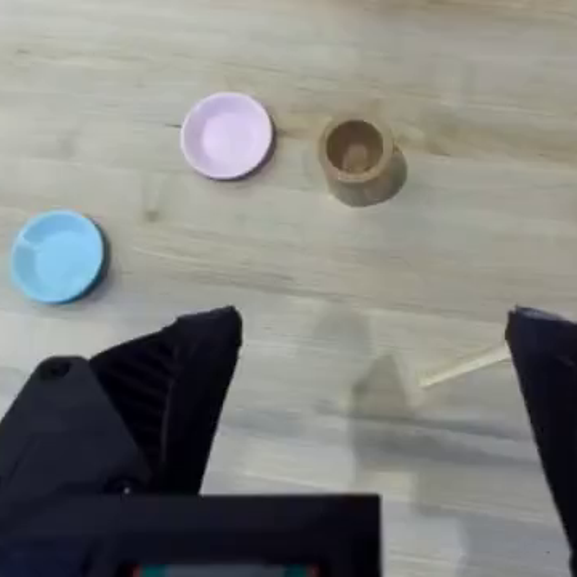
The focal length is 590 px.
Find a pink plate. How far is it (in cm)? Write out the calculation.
Position in the image: (226, 137)
Endpoints: (181, 136), (273, 136)
Span in the image = 273 - 181 = 92 px
Real span ≈ 7.9 cm
Depth = focal length · real span / span in the image = 590 · 7.9 / 92 = 50.7 cm
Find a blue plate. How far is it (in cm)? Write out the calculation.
Position in the image: (60, 241)
Endpoints: (57, 210), (57, 302)
Span in the image = 302 - 210 = 92 px
Real span ≈ 7.9 cm
Depth = focal length · real span / span in the image = 590 · 7.9 / 92 = 50.7 cm
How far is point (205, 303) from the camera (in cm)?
48.6
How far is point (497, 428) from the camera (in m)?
0.454
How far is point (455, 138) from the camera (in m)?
0.500
